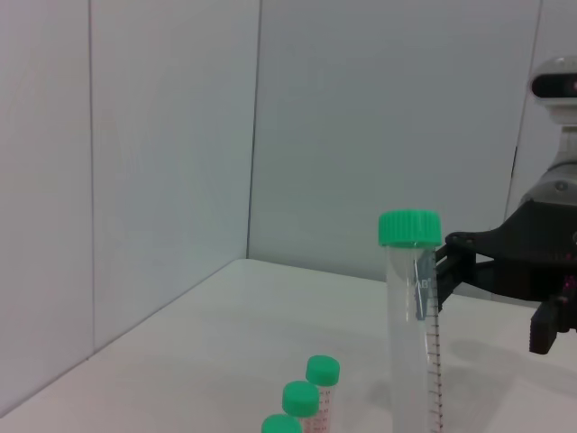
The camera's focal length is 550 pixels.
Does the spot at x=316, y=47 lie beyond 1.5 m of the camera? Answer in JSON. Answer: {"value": false}
